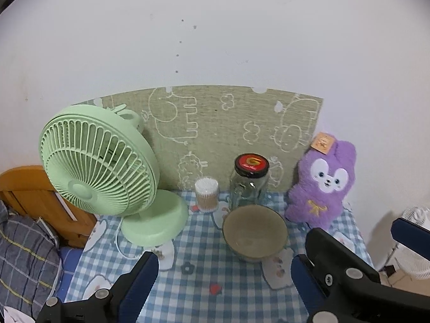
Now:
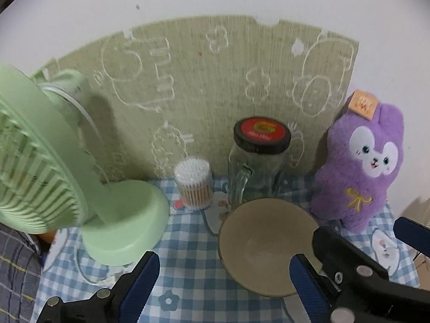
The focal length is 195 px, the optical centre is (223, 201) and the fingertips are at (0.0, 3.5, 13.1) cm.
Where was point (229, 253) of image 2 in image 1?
[230, 238]
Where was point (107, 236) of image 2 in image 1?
[144, 226]
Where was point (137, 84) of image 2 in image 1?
[172, 124]
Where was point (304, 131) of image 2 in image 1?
[282, 162]
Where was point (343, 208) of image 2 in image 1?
[306, 214]
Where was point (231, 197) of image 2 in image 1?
[230, 205]
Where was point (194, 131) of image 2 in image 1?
[208, 159]
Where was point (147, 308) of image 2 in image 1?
[171, 273]
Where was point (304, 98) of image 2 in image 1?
[282, 140]
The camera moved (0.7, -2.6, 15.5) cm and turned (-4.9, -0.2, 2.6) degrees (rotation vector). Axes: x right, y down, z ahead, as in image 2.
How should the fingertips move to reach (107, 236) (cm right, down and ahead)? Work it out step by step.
Match in image 1: (144, 226)
Lens distortion: too large to triangulate
Depth ≈ 26.5 cm
Right of the camera ≈ -18.2 cm
Down from the camera ≈ 5.5 cm
From the fingertips = (right, down, depth) − fingertips = (-18.2, 5.5, 26.5) − (0.0, 3.5, 13.1) = (-18.2, 2.0, 13.4) cm
Is that point where the fingertips would close? no
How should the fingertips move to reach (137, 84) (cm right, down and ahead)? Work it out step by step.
Match in image 1: (172, 124)
Lens distortion: too large to triangulate
Depth ≈ 22.3 cm
Right of the camera ≈ -12.4 cm
Down from the camera ≈ -16.9 cm
From the fingertips = (right, down, depth) − fingertips = (-12.4, -16.9, 22.3) − (0.0, 3.5, 13.1) = (-12.4, -20.4, 9.2) cm
Is that point where the fingertips would close? no
